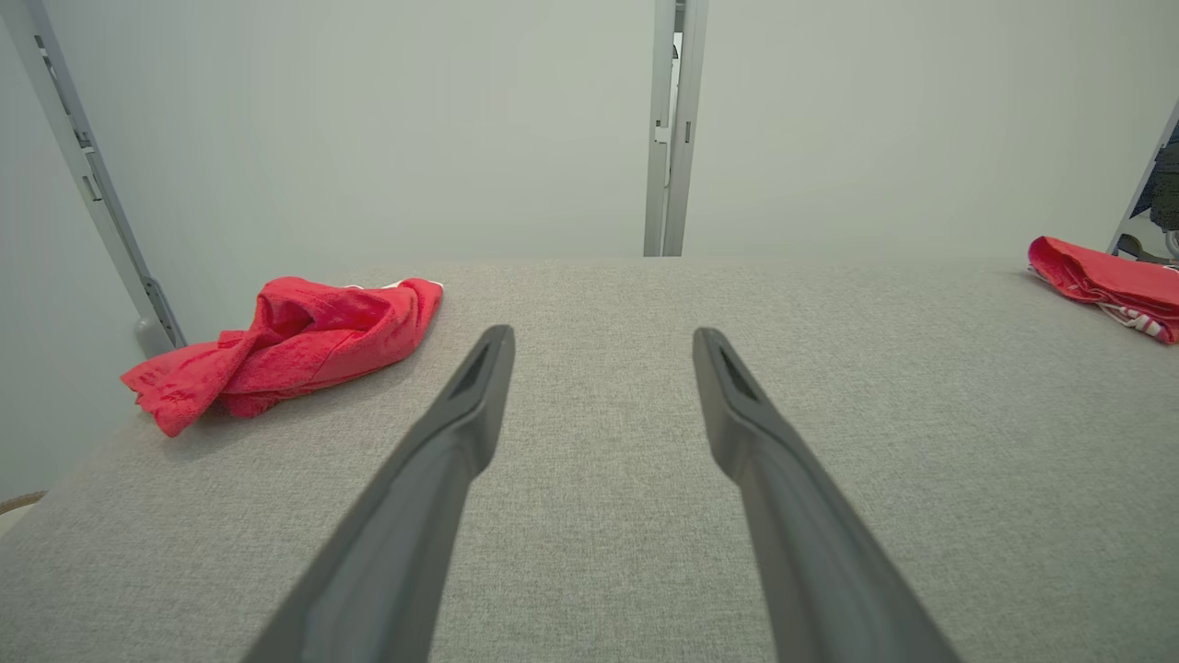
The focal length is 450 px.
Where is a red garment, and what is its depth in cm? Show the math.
Position in the image: (329, 332)
Endpoints: (264, 288), (305, 393)
Span in pixels = sqrt((305 - 264)**2 + (393 - 288)**2) = 113 px
Actual span ~ 7.4 cm
Depth = focal length * actual span / span in pixels = 450 * 7.4 / 113 = 29.5 cm
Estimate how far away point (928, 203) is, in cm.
86.4
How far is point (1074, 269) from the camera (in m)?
0.463
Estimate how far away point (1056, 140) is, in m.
0.813
